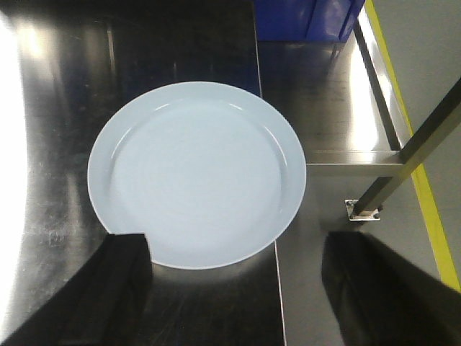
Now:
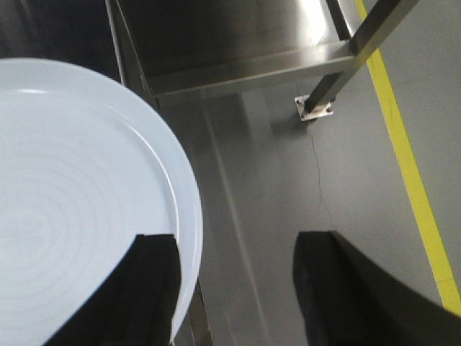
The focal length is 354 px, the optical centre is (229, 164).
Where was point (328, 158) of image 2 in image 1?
hidden
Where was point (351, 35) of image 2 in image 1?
[401, 147]
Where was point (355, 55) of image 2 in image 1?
[403, 163]
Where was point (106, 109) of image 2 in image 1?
[251, 121]
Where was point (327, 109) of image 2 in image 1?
[374, 216]
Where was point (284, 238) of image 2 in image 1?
[320, 335]
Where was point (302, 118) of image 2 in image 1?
[351, 218]
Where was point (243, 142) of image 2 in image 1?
[291, 232]
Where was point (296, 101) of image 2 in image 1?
[346, 202]
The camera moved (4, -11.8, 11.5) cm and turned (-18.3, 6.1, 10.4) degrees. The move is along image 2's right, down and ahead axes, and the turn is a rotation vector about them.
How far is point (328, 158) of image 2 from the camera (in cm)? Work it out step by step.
In image 1: hidden, so can't triangulate
Estimated depth ≈ 108.7 cm
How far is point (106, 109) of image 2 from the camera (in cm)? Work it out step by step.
In image 1: (251, 121)
Lens distortion: small
Corrected for the turn = (251, 121) rotated by (18.3, -6.1, -10.4) degrees = (194, -2)
Parallax in y = -2 - 109 = -111 px
Pixels from centre = -2 - 164 = -166 px
Depth = (focal length × move down - pixels from centre × move ahead) / parallax = (354 × (-11.8) - (-166) × 11.5) / (-111) = (-4177.2 - (-1909)) / (-111) = -2268.2 / (-111) = 20.4 cm
